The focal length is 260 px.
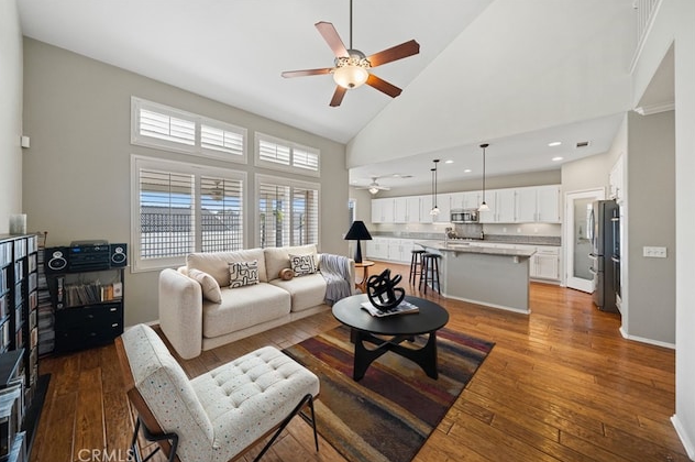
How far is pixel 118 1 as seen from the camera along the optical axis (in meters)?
2.53

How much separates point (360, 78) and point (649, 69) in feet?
8.70

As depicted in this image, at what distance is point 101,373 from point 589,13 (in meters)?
6.35

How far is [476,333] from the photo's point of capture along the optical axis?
3198mm

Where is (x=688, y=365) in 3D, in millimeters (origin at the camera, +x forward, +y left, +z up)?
(1605, -2089, -823)

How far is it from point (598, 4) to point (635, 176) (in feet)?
6.55

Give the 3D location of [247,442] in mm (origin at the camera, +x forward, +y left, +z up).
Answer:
(1243, 467, -994)

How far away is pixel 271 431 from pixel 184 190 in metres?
3.44

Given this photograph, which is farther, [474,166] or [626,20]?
[474,166]

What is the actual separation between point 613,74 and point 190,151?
17.6ft

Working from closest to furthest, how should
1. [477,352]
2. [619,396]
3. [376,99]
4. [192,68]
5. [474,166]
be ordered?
[619,396]
[477,352]
[192,68]
[376,99]
[474,166]

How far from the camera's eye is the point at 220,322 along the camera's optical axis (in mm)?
2768

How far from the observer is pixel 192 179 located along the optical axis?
12.5 ft

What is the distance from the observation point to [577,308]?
13.6ft

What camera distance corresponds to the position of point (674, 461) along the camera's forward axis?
1518 millimetres

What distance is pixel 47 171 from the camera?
9.24ft

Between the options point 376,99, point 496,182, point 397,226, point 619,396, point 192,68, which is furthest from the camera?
point 397,226

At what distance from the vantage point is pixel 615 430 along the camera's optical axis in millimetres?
1730

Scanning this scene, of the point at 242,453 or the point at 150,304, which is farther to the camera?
the point at 150,304

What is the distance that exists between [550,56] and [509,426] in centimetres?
422

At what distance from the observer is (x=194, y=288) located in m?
2.59

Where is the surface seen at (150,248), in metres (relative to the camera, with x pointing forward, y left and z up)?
(3.45, 2.57, -0.22)

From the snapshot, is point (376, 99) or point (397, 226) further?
point (397, 226)
